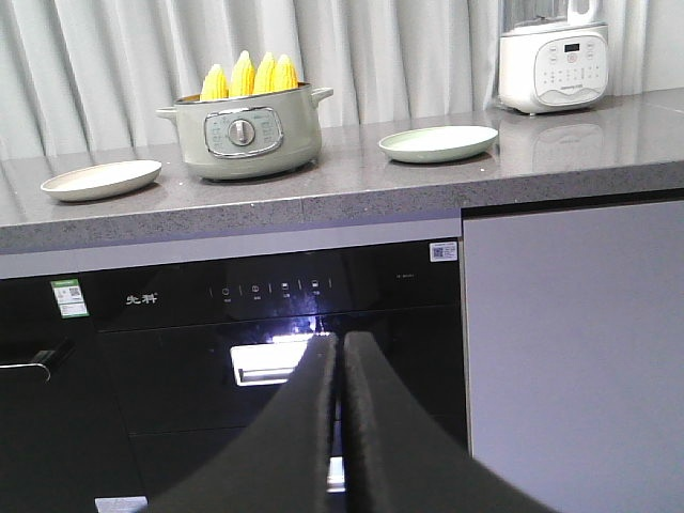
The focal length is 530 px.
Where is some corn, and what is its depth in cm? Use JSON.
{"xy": [243, 70], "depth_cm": 98.7}
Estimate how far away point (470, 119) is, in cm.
120.6
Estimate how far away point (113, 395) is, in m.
0.91
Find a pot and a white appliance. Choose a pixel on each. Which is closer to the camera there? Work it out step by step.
Pot: at (258, 134), depth: about 82.1 cm
White appliance: at (554, 40), depth: about 105.8 cm
Compare the depths: 82.1 < 105.8
Closer to the camera: pot
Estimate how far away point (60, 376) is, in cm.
89.9
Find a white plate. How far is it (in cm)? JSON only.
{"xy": [431, 139], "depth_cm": 97.7}
